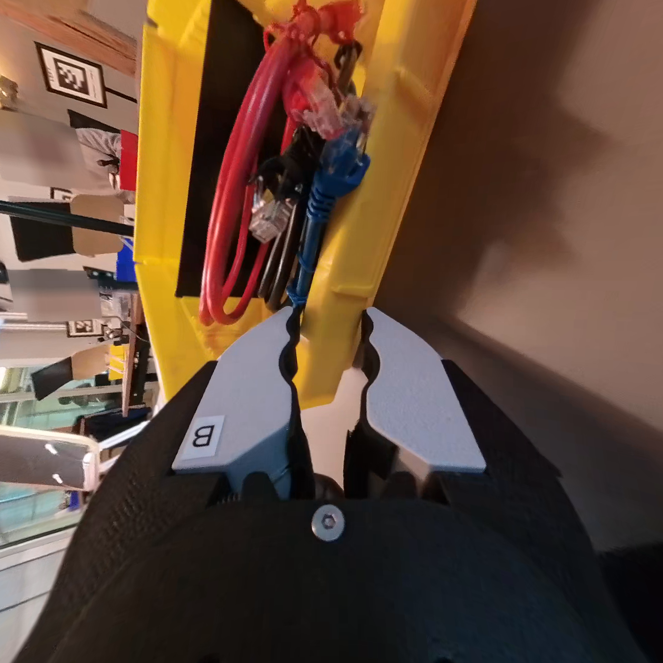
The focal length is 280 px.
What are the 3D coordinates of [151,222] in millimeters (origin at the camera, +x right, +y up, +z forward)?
(-192, 116, 297)

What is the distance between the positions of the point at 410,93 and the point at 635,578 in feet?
0.537

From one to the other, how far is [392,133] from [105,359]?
9.658 feet

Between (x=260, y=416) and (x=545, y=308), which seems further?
(x=545, y=308)

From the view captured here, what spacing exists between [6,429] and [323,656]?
3.136 ft

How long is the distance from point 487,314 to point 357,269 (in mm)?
57

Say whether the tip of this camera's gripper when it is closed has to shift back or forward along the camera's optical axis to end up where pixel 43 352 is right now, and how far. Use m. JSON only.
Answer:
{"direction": "forward", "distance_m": 4.267}

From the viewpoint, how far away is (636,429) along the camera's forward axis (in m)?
0.083

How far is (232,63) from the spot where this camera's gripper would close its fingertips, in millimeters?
176

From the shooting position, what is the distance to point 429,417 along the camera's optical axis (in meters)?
0.073

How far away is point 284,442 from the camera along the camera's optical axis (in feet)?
0.227

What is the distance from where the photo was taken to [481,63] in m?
0.121

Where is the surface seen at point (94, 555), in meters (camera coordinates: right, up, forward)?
(-0.042, -0.039, 0.049)

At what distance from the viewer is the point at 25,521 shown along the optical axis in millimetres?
4057

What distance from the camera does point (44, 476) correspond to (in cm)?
76.7

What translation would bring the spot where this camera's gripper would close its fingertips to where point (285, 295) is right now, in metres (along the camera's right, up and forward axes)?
(-0.024, 0.009, 0.002)

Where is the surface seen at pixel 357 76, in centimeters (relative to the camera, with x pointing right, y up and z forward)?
(1.5, 14.5, 15.7)

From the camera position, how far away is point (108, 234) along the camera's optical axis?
1.575m

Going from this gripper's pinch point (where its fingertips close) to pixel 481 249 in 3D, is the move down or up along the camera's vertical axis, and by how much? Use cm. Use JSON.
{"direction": "up", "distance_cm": 2.5}

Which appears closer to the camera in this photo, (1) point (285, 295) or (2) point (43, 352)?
(1) point (285, 295)

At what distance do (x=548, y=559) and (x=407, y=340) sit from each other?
0.217 ft

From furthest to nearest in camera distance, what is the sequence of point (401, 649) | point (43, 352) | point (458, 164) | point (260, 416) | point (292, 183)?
point (43, 352) > point (458, 164) > point (292, 183) > point (260, 416) > point (401, 649)

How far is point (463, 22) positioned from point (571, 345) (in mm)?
122

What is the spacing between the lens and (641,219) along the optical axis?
0.083m

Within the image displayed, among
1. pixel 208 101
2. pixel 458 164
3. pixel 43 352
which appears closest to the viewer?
pixel 458 164

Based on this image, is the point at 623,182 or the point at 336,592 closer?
the point at 336,592

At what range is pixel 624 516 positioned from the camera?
8.4 centimetres
